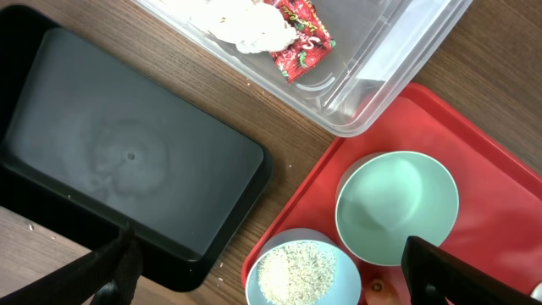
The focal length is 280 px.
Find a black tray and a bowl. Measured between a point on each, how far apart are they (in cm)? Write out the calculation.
Black tray: pixel (119, 158), depth: about 29.6 cm
Bowl: pixel (398, 197), depth: about 30.9 cm
Gap across the image: about 31.1 cm
Depth gap = 30.9 - 29.6 = 1.3 cm
Straight-line distance = sqrt(gap across the image^2 + depth gap^2) = sqrt(31.1^2 + 1.3^2) = 31.1 cm
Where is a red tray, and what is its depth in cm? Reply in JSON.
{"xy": [494, 240], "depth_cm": 32.6}
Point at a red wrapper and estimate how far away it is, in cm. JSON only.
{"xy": [296, 59], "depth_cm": 25.8}
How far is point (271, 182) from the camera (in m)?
0.306
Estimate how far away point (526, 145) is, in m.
0.301
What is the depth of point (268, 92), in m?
0.286
